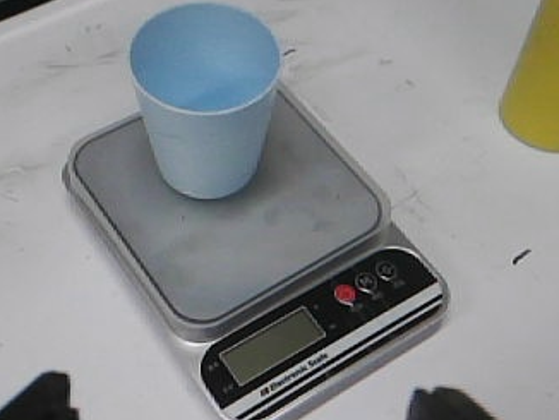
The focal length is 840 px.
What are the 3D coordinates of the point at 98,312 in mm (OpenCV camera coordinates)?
(-100, 57, 460)

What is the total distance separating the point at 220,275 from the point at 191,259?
0.018m

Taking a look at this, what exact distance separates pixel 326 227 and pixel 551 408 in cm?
15.1

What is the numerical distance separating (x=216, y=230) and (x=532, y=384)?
0.614ft

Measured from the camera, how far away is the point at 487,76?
1.926ft

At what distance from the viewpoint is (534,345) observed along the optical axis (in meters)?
0.463

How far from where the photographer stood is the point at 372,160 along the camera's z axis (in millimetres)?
537

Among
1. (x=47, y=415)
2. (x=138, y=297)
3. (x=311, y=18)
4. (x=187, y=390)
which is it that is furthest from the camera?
(x=311, y=18)

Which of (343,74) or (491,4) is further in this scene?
(491,4)

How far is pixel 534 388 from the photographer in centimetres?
44.7

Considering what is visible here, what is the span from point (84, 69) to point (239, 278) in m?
0.217

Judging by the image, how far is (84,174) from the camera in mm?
470

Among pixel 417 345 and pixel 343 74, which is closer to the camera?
pixel 417 345

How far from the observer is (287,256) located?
0.445 metres

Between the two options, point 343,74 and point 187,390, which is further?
point 343,74

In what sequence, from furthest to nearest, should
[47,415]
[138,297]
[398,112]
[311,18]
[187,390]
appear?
[311,18], [398,112], [138,297], [187,390], [47,415]

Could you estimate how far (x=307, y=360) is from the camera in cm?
42.7

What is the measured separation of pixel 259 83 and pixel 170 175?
0.070m

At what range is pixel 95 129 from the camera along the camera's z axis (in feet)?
1.770

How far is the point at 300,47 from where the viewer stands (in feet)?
1.952

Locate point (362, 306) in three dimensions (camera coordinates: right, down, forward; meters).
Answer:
(0.044, 0.051, 0.447)

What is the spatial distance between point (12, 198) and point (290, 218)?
17.2 centimetres

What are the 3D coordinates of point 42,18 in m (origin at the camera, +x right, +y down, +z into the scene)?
(-0.167, -0.135, 0.595)
